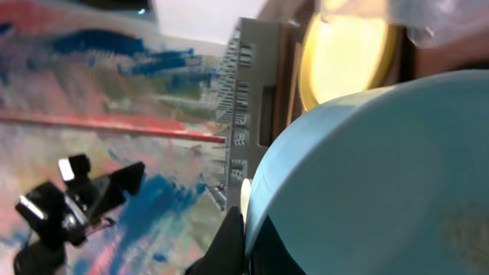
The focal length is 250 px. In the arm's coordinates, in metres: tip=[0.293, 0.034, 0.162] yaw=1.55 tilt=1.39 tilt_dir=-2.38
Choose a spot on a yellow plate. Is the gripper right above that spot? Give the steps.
Yellow plate: at (350, 43)
Where the gripper would land: (431, 227)
Error right in the picture ≈ -0.115 m
Error up in the picture ≈ 0.221 m
Picture right, in the arm's axes = (cos(yaw), sin(yaw)) = (cos(1.55), sin(1.55)) = (0.021, 1.000)
Picture up, in the arm's axes = (-sin(yaw), cos(yaw)) = (-1.000, 0.021)
Move = error right × picture right + error up × picture up = -0.115 × (0.021, 1.000) + 0.221 × (-1.000, 0.021) = (-0.223, -0.110) m
New position = tip + move = (0.293, 0.034) + (-0.223, -0.110) = (0.070, -0.076) m
Distance to move = √((-0.223)² + (-0.110)²) = 0.249 m
Lined up (within 0.02 m)? 0.249 ≥ 0.02, so no
